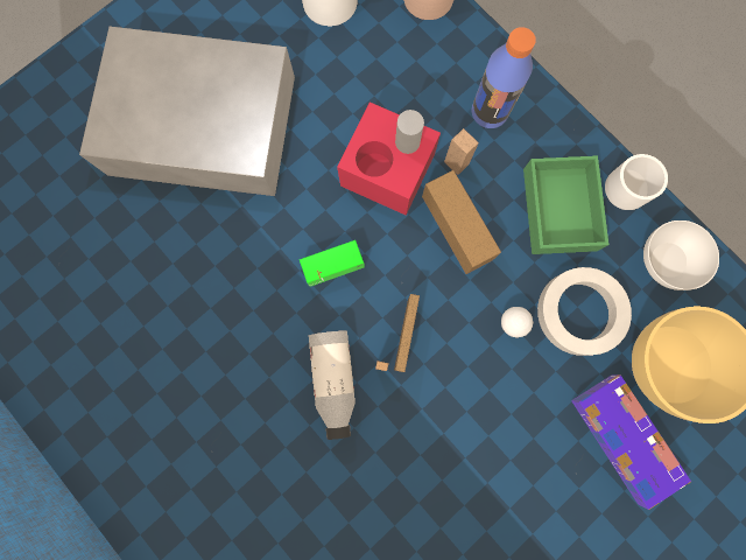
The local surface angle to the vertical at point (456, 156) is 0 deg.
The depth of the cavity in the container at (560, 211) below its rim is 3.3 centimeters.
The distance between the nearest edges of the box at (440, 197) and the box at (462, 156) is 1.8 centimeters.
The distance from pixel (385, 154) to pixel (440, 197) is 9.5 centimeters.
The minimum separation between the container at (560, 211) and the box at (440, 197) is 5.5 centimeters.
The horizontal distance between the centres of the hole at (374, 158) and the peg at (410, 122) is 4.8 centimeters.
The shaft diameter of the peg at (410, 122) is 3.1 centimeters.
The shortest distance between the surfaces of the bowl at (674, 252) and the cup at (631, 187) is 3.5 centimeters.
